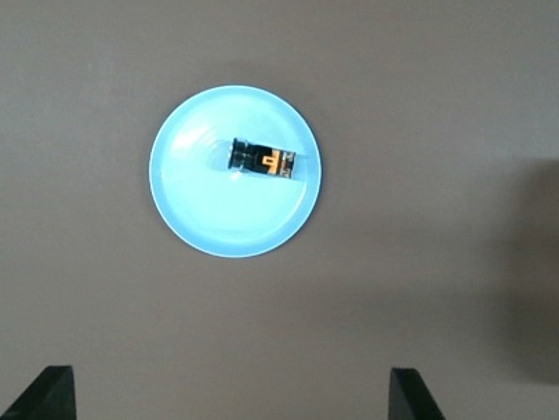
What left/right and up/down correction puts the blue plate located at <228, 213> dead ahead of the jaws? 1.2 inches left, 0.2 inches up
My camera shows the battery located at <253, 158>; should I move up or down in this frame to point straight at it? Up
